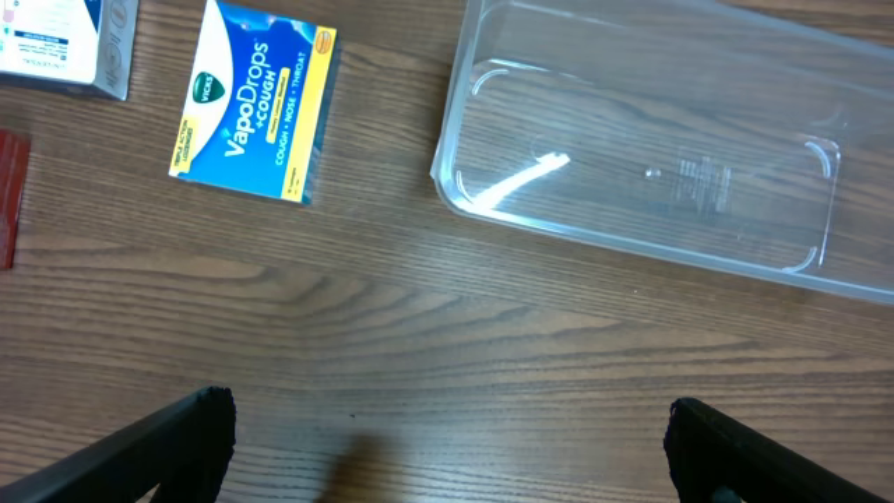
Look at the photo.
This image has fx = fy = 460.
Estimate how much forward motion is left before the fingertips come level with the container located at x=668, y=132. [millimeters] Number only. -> 269
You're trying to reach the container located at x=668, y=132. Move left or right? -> right
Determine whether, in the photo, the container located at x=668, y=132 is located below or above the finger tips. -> above
